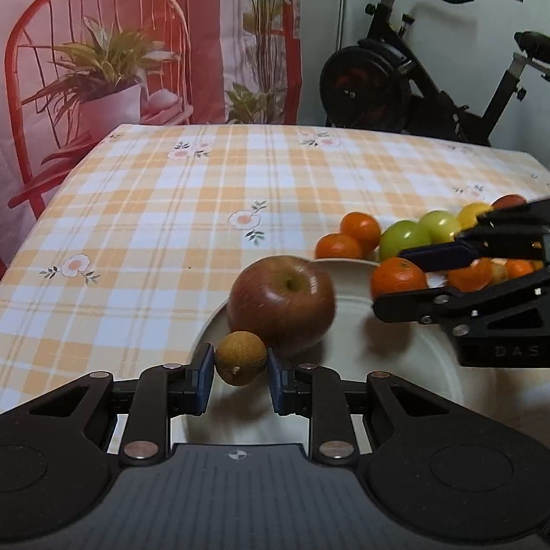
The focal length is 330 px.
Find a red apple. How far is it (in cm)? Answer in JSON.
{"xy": [282, 303], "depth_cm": 17.3}
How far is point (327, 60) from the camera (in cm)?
128.1
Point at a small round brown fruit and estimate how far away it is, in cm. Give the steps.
Pixel: (240, 358)
Edges: (241, 331), (241, 386)
Apparent size = 386 − 331 = 55 px
Physical size ≈ 2.6 cm
Depth = focal length × physical size ÷ apparent size = 330 × 2.6 ÷ 55 = 15.6 cm
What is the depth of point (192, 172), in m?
0.39
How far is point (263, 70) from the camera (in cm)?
82.8
